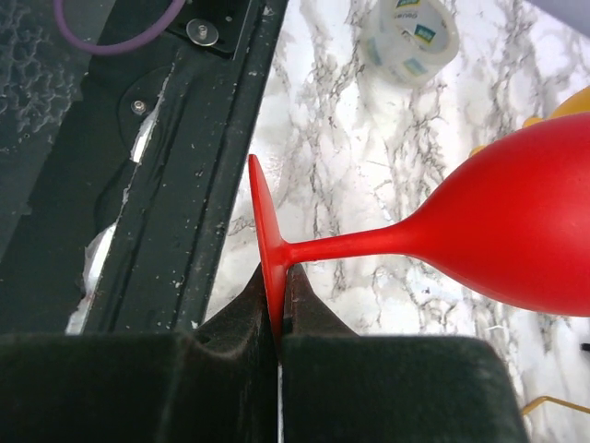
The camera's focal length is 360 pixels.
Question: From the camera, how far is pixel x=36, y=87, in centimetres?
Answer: 28.5 centimetres

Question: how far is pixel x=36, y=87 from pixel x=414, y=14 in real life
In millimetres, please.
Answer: 410 millimetres

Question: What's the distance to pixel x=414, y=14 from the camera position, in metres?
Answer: 0.437 metres

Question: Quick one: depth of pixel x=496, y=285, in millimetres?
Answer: 124 millimetres

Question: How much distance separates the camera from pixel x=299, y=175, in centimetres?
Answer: 35.0 centimetres

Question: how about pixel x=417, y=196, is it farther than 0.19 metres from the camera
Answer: Yep

